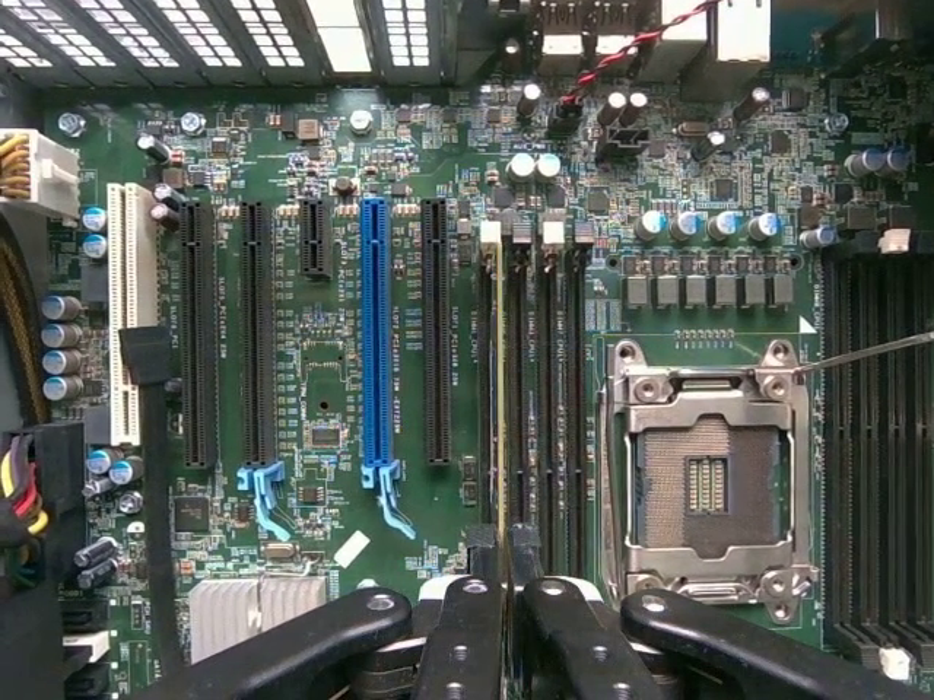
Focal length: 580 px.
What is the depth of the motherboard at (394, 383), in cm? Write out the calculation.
True span ≈ 25.8 cm
Edges: (49, 396), (797, 369)
Span in pixels = √((797 - 49)² + (396 - 369)²) = 748 px
Depth = focal length · true span / span in pixels = 580 · 25.8 / 748 = 20.0 cm
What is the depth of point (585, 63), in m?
0.193
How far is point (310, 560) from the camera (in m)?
0.201
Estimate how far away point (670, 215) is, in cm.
20.4
